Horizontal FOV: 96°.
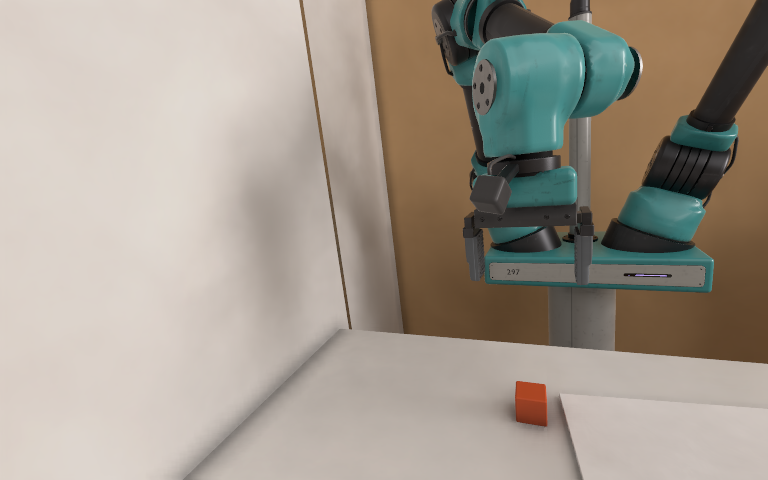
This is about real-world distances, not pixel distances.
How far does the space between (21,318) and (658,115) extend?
4.942ft

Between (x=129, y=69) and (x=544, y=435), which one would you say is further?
(x=544, y=435)

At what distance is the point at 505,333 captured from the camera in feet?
4.859

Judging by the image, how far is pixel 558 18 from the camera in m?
1.153

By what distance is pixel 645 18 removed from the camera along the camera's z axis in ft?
3.520

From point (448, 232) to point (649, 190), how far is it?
734 millimetres

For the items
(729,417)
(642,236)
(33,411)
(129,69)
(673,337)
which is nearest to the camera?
(33,411)

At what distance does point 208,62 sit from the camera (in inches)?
17.21

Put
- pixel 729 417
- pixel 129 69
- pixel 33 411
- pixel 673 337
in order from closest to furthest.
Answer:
pixel 33 411 → pixel 129 69 → pixel 729 417 → pixel 673 337

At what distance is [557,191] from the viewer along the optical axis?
328mm

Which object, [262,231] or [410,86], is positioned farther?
[410,86]

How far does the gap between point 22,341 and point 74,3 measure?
0.290 metres

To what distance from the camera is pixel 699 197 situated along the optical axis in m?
0.795

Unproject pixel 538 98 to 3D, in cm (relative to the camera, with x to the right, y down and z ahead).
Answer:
(13.7, -12.5, 30.9)

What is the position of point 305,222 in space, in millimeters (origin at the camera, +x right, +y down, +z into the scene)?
(-138, -31, 615)

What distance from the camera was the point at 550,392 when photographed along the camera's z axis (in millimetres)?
457

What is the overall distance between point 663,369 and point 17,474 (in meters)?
0.691

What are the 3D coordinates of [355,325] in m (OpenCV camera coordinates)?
(-0.100, 0.299, 1.222)

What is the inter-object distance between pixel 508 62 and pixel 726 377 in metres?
0.487

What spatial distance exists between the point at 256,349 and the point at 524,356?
403 millimetres

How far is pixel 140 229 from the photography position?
1.167 ft

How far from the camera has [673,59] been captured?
1.071 meters

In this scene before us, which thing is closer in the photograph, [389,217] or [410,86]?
[410,86]
